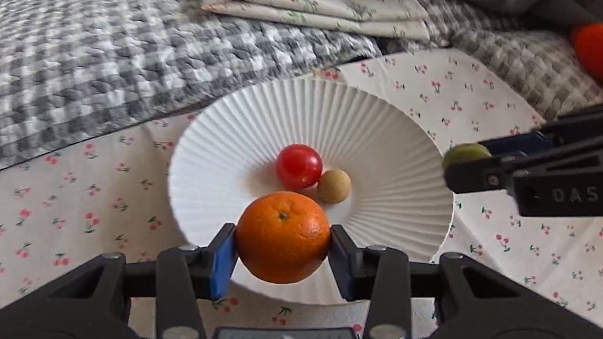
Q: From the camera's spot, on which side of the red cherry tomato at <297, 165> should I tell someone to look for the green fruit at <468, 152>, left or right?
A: right
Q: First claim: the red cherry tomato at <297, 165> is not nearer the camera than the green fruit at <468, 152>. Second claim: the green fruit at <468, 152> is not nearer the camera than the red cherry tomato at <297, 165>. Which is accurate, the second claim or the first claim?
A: the first claim
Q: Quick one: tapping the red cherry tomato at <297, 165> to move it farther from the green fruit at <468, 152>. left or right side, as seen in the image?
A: right
